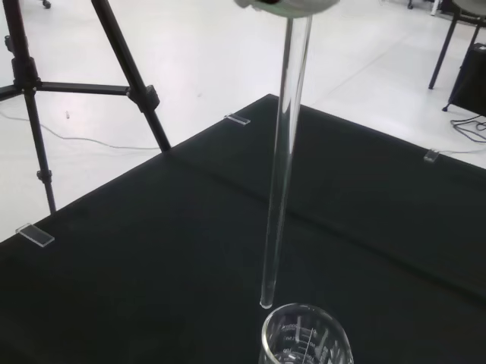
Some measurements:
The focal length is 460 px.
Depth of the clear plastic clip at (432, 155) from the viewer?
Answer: 83.6 centimetres
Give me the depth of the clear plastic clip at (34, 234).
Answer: 56.4 centimetres
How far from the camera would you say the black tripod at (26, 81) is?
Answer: 74.1 centimetres
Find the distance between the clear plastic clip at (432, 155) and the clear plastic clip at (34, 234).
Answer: 65.8 centimetres
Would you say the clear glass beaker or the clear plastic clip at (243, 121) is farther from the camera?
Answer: the clear plastic clip
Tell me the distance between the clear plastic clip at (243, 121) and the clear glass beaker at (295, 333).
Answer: 53.7 centimetres
